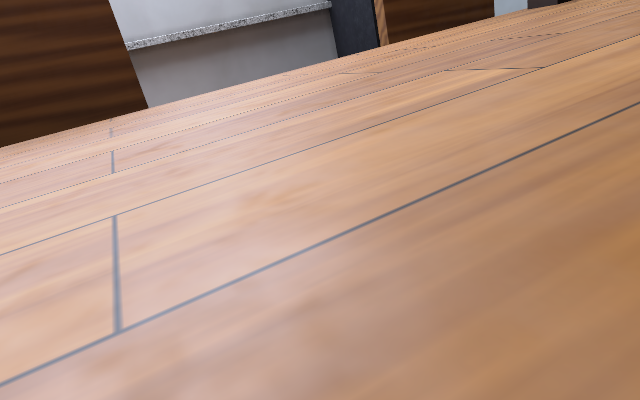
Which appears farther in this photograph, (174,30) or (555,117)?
(174,30)

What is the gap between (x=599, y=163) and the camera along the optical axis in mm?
154

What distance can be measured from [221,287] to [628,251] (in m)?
0.114

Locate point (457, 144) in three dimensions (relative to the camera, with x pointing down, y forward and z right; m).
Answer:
(-0.029, 0.209, 0.071)

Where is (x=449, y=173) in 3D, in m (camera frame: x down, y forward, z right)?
(-0.011, 0.176, 0.056)

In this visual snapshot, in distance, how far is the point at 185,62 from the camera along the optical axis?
2527mm

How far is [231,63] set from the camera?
8.694 feet

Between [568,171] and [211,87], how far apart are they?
2700 millimetres

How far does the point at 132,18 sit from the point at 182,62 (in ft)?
1.140

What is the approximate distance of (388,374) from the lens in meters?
0.085

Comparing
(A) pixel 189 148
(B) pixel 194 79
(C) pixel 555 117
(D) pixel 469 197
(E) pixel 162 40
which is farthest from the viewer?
(B) pixel 194 79

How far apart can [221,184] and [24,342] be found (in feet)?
0.411

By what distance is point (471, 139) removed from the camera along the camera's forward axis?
0.212m

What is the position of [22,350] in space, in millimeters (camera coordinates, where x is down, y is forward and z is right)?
(45, 122, -89)

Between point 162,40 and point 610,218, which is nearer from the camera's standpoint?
point 610,218

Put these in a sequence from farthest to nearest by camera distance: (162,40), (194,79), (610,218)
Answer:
(194,79) > (162,40) > (610,218)

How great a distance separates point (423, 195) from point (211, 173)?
5.87 inches

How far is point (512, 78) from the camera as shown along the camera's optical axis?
330 millimetres

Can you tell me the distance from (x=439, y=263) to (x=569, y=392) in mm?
48

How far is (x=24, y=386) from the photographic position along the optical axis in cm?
10.6

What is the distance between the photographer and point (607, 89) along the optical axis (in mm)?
242

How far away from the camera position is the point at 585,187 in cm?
13.9
